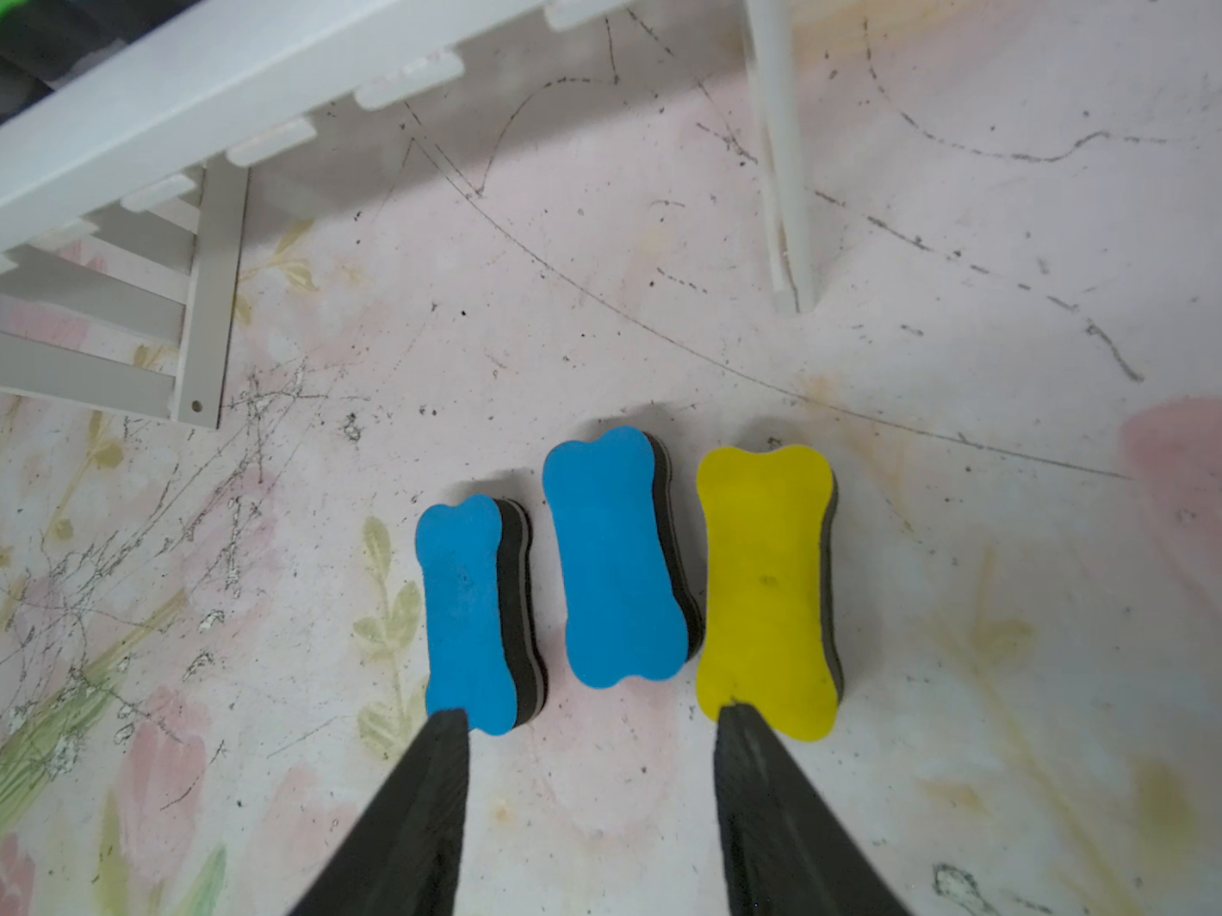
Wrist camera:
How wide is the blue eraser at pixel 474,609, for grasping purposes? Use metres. Somewhere near 0.035 metres.
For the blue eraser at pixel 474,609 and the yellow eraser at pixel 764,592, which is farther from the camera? It would be the blue eraser.
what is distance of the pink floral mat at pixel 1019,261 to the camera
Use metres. The camera is 0.166 metres from the pink floral mat at pixel 1019,261.
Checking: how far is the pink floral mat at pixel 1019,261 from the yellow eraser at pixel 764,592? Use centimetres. My estimate is 11.5 centimetres.
